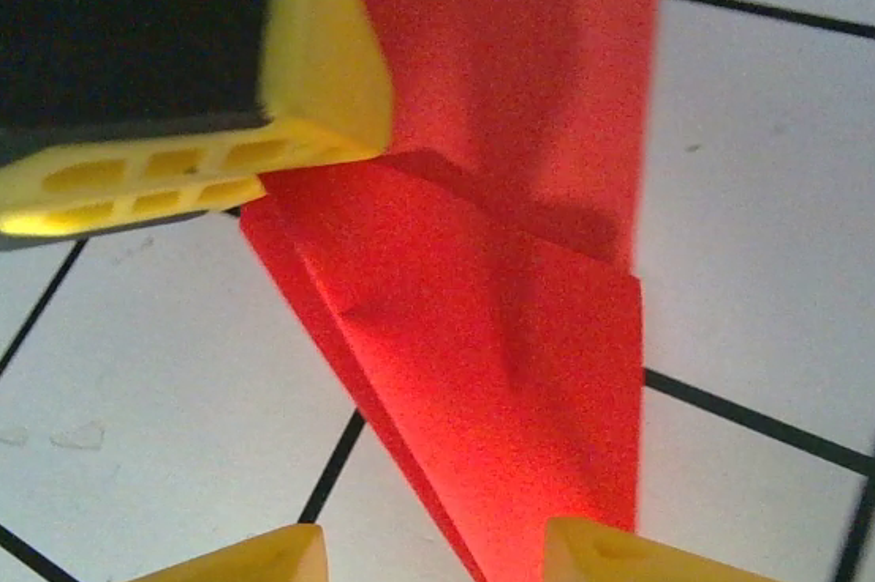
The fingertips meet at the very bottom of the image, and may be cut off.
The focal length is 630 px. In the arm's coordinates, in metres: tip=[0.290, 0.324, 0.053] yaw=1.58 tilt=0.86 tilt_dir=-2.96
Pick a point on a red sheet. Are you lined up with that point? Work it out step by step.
Red sheet: pixel (500, 440)
Spot straight below the gripper: (468, 559)
Offset right in the image ≈ 0.008 m
Offset up in the image ≈ 0.024 m
Image right, in the arm's axes = (cos(yaw), sin(yaw)) = (cos(1.58), sin(1.58)) = (-0.009, 1.000)
Image up, in the arm's axes = (-sin(yaw), cos(yaw)) = (-1.000, -0.009)
Move = offset right × image right + offset up × image up = 0.008 × (-0.009, 1.000) + 0.024 × (-1.000, -0.009) = (-0.024, 0.008) m
New position = tip + move = (0.290, 0.324) + (-0.024, 0.008) = (0.266, 0.332) m
Length of the move = √((-0.024)² + 0.008²) = 0.025 m
Lined up (within 0.02 m)? 0.025 ≥ 0.02, so no
